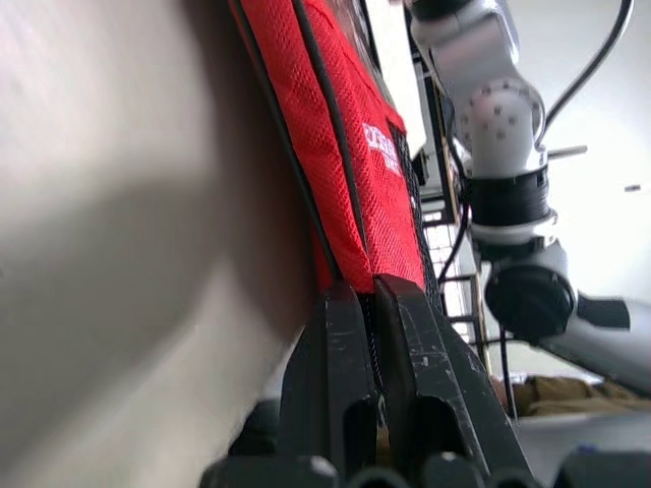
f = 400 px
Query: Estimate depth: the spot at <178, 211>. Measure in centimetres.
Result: Approx. 11.8 cm
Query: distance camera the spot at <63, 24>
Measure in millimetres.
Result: Approx. 93 mm
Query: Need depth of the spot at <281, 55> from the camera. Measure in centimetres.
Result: Approx. 10.1 cm
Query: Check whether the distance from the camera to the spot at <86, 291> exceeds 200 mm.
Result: No
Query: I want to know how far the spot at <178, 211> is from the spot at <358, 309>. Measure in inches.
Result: Approx. 2.7 in
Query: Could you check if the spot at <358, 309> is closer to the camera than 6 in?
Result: Yes
